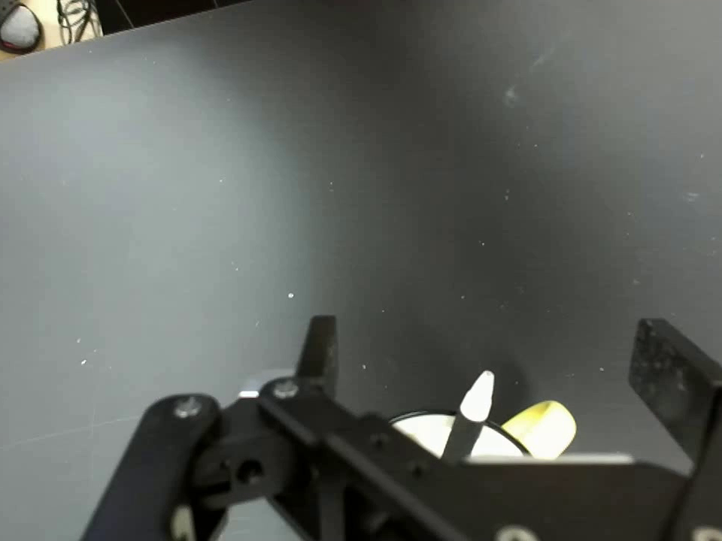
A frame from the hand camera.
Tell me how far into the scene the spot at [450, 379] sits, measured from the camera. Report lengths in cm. The camera is 30.9 cm from the spot at [450, 379].
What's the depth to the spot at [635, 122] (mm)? It's 350 mm away.
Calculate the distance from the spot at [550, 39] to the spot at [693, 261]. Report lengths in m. It's about 0.173 m.
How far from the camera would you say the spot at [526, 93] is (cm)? The camera is 35.7 cm from the spot at [526, 93].
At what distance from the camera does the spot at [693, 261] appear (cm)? 32.3 cm or so.
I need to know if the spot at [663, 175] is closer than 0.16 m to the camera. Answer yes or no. no
